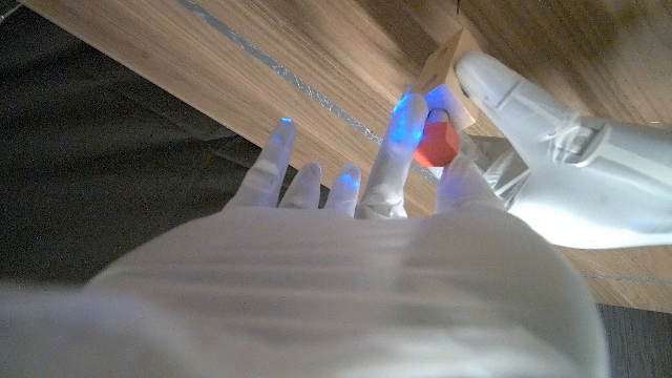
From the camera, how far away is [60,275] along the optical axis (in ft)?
1.23

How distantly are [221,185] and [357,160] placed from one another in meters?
0.30

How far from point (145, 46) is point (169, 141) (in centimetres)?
15.7

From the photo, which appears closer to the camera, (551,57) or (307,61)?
(551,57)

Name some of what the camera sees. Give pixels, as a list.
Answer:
- red-headed screw (433,142)

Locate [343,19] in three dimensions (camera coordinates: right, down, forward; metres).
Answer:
(0.004, -0.163, 0.234)

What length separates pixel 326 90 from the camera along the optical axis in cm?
32.3

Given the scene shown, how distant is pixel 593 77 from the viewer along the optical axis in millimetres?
203

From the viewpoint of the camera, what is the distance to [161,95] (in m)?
0.47

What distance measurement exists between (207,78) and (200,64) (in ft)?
0.08

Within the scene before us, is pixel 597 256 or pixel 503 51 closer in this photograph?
pixel 503 51

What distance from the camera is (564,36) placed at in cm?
18.6

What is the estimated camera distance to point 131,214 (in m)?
0.43

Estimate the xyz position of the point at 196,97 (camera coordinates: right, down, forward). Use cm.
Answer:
(-27.5, -17.7, 45.1)

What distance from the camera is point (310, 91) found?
0.33m

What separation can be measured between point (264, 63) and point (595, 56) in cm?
34.2

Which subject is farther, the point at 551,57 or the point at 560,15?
the point at 551,57

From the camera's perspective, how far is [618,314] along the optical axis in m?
0.92
